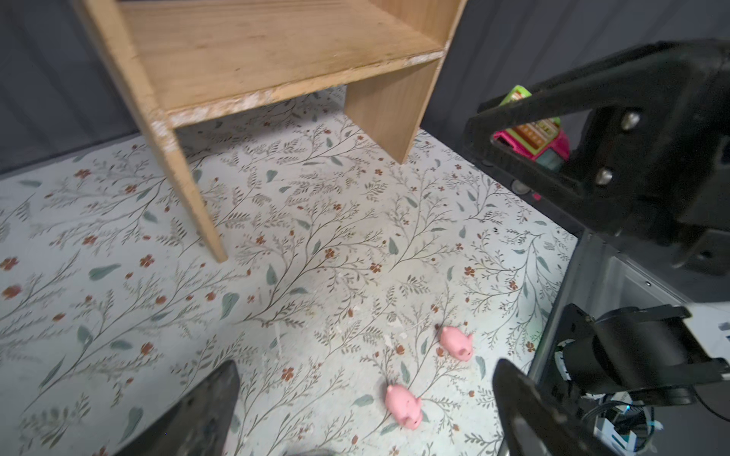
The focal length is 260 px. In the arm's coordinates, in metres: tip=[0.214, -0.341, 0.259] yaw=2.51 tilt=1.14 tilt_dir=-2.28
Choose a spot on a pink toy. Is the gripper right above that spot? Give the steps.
Pink toy: at (401, 402)
Where the gripper would land: (325, 422)
Error right in the picture ≈ 0.083 m
Error up in the picture ≈ 0.016 m
Picture right, in the arm's axes = (cos(yaw), sin(yaw)) = (cos(2.51), sin(2.51)) = (-0.807, 0.590)
Picture up, in the arm's axes = (-sin(yaw), cos(yaw)) = (-0.590, -0.807)
Move = error right × picture right + error up × picture up = 0.083 × (-0.807, 0.590) + 0.016 × (-0.590, -0.807) = (-0.076, 0.036) m
Goal = tip + move = (0.214, -0.341) + (-0.076, 0.036) = (0.138, -0.305) m
Distance to move = √((-0.076)² + 0.036²) = 0.084 m
Lined up (within 0.02 m)? 0.084 ≥ 0.02, so no
